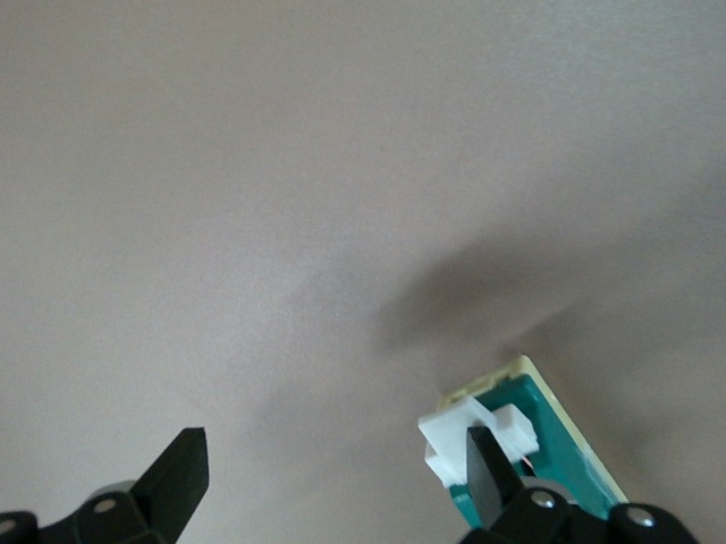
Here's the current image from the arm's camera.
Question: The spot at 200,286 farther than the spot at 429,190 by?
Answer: approximately 53 mm

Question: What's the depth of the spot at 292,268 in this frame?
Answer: approximately 211 mm

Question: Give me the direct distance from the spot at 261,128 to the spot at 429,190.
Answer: approximately 82 mm

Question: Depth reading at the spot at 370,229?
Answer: approximately 193 mm

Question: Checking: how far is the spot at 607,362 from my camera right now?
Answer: approximately 173 mm

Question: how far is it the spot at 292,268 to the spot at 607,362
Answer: approximately 142 mm

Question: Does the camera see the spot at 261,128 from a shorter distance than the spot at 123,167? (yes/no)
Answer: yes

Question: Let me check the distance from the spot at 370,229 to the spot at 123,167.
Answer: approximately 141 mm

